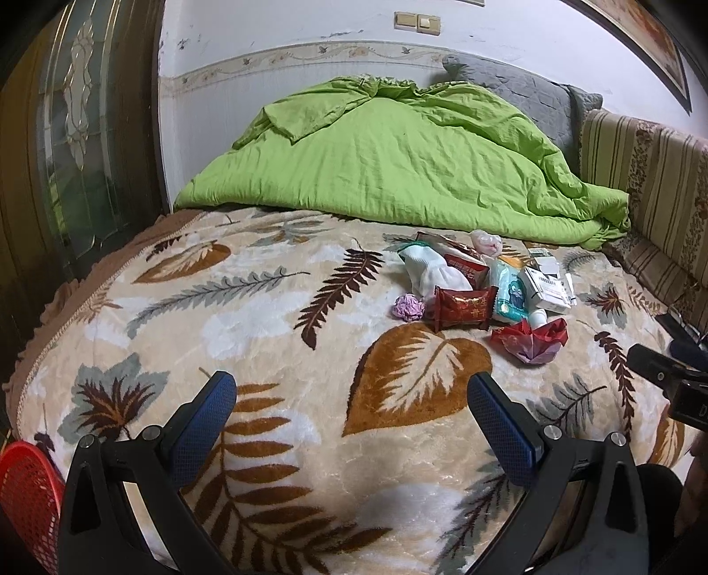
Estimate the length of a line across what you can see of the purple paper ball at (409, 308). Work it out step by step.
Actual size ~ 3.4 cm
Endpoints: (395, 301), (423, 315)
Size in pixels = sqrt((423 - 395)**2 + (315 - 301)**2) = 31 px
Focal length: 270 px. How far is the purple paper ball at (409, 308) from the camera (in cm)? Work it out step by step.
Depth = focal length * actual size / size in pixels = 270 * 3.4 / 31 = 29.6 cm
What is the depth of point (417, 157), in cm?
59.6
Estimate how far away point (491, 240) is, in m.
0.328
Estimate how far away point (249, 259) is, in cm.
39.8
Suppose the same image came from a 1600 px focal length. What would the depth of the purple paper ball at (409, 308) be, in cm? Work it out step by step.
Depth = focal length * actual size / size in pixels = 1600 * 3.4 / 31 = 175.5 cm
